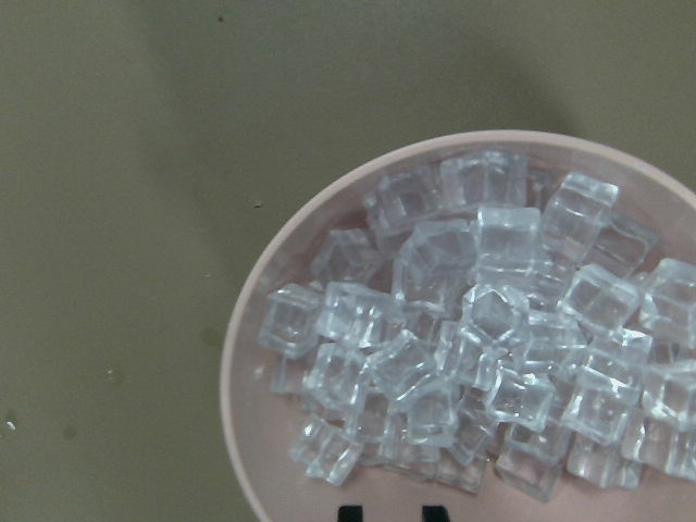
Camera-to-pink bowl at (235,369) range in mm? Roughly is fine. Its depth is about 193 mm.
Pixel (293,288) is how far from the pink bowl at (235,369) in mm? Roughly is fine. About 40 mm.
Depth estimate for pixel (285,355), please. [mm] Roughly is fine. Around 215 mm.
